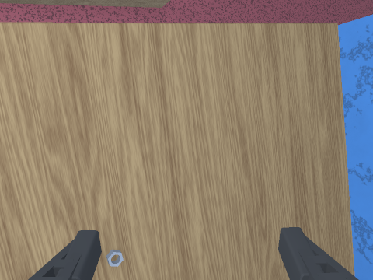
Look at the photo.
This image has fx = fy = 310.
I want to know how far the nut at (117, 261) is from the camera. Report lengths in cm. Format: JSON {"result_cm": 35.7}
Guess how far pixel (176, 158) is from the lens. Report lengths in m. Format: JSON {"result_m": 0.392}
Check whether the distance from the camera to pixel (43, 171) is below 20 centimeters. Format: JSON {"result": false}
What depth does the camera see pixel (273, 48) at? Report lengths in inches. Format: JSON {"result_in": 18.1}
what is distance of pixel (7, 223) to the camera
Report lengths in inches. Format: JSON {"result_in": 12.0}
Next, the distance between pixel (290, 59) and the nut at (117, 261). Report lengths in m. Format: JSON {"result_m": 0.381}
